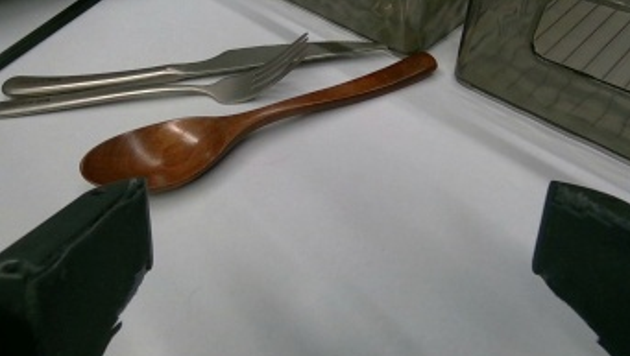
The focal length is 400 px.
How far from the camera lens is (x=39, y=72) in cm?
25.1

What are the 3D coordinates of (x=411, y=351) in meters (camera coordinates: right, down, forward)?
(0.031, 0.056, 0.134)

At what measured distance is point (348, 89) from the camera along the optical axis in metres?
0.207

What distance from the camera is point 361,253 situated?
15.6 cm

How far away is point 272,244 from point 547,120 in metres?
0.138

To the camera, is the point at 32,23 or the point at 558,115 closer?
the point at 558,115

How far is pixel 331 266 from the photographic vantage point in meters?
0.154

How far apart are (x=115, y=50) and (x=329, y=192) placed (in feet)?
0.613

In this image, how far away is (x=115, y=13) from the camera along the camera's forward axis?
289 millimetres

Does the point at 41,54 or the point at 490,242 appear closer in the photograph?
the point at 490,242

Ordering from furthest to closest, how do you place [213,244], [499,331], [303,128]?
[303,128]
[213,244]
[499,331]

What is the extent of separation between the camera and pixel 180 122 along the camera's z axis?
0.190 metres

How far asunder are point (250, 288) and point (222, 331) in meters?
0.018

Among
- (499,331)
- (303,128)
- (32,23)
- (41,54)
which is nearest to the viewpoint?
(499,331)

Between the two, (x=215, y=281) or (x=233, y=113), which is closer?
(x=215, y=281)

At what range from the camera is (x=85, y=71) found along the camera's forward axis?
0.811 ft

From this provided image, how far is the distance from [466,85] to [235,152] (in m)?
0.123

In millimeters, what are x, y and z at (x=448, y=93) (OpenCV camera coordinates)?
(68, -44, 206)

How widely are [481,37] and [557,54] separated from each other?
0.204 ft

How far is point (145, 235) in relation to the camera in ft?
0.265

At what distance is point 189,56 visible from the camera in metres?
0.247

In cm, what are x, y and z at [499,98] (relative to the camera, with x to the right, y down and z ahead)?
(9.1, -3.9, 19.9)

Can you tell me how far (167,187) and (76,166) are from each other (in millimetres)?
58
